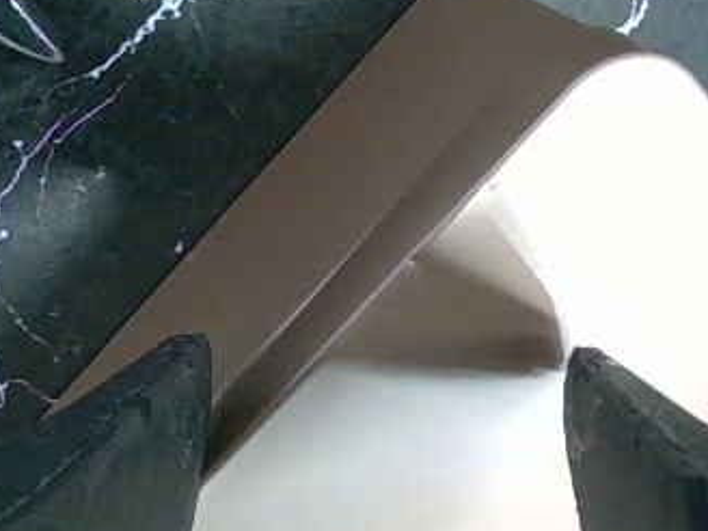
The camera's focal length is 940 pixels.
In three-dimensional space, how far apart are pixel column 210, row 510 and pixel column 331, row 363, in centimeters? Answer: roughly 3.1cm
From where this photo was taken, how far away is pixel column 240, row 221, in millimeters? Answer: roughly 189mm
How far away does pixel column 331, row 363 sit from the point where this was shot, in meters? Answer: roughly 0.143m
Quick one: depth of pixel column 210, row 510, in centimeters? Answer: roughly 14.8cm
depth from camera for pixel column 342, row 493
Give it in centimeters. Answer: roughly 15.4cm
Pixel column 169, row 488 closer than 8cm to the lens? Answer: no
